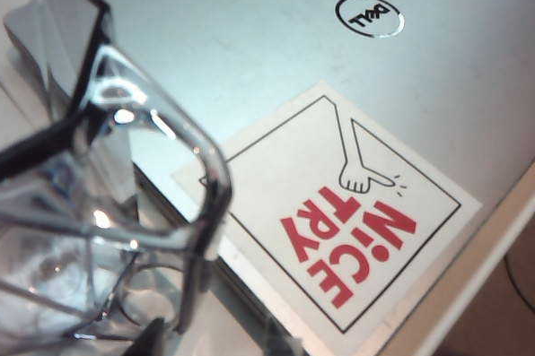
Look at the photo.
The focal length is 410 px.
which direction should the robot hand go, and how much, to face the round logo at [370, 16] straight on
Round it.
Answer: 7 cm to the right / 4 cm up
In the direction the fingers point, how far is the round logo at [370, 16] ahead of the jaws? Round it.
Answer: 19 cm
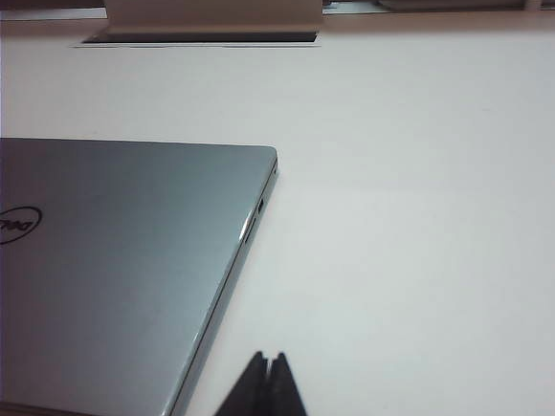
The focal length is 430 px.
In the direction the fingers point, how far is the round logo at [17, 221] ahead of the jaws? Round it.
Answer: 18 cm
